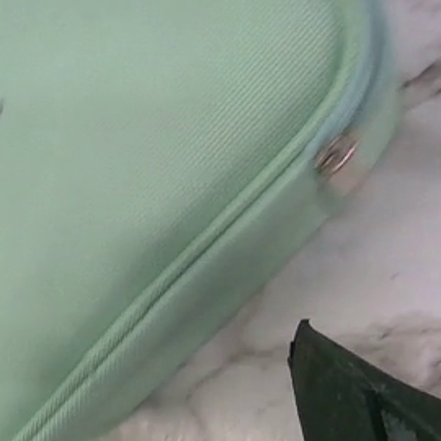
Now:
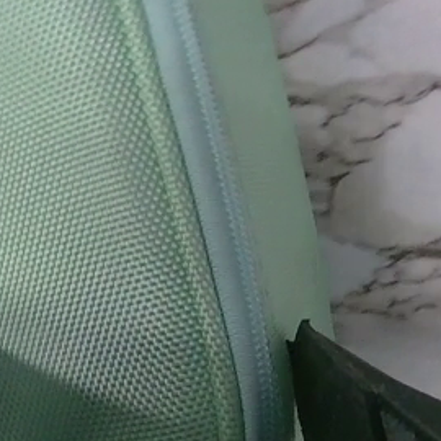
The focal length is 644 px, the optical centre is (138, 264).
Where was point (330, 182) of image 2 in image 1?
hidden
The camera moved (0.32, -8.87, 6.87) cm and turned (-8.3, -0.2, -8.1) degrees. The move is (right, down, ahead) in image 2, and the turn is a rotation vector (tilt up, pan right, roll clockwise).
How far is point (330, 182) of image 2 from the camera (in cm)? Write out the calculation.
In image 1: hidden, so can't triangulate
Estimated depth: about 20.2 cm
